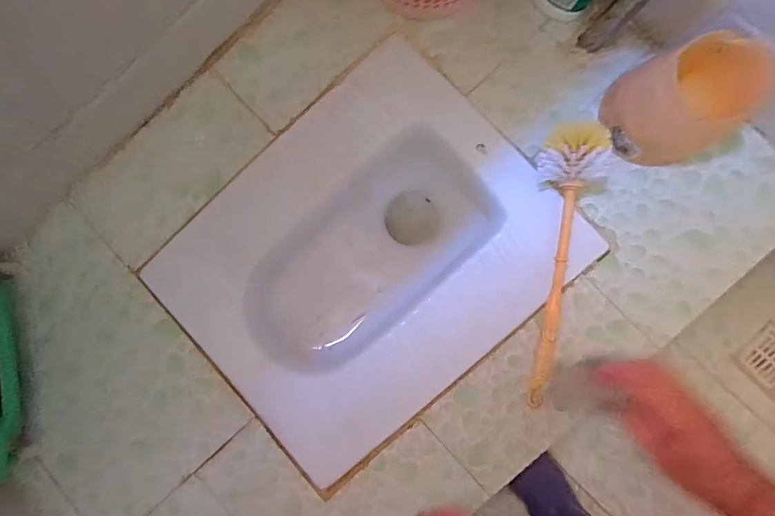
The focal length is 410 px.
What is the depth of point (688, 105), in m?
0.433
